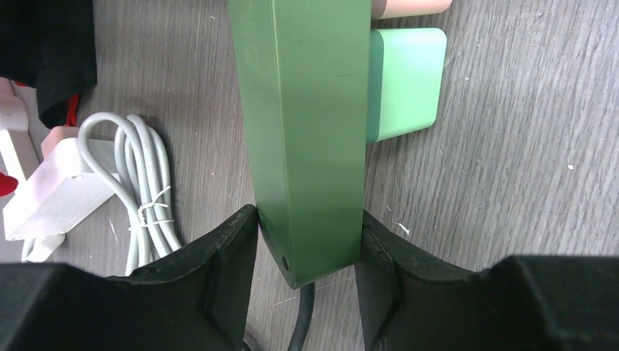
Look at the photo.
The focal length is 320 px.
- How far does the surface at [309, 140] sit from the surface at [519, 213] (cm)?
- About 10.2 centimetres.
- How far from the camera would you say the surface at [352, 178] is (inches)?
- About 3.9 inches.
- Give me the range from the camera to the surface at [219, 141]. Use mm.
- About 217 millimetres.
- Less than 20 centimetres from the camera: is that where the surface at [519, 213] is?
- Yes.
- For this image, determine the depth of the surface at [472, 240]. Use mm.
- About 142 millimetres.
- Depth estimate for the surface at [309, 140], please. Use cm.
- About 9.0 centimetres.
